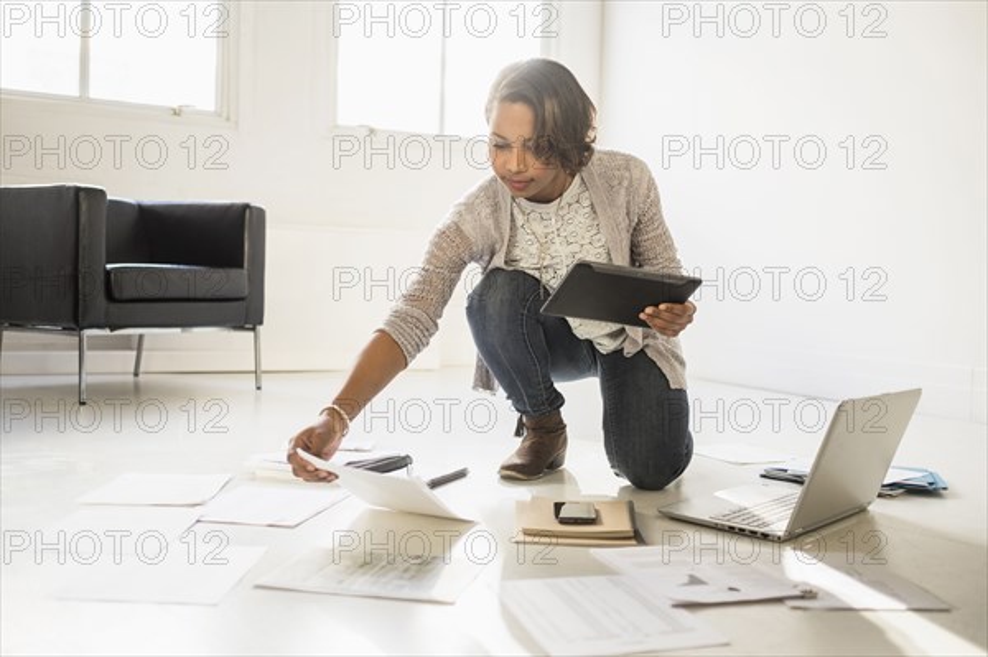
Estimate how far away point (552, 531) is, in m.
1.498
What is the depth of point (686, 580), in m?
1.273
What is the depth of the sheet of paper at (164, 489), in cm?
178.4
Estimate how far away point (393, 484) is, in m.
1.492
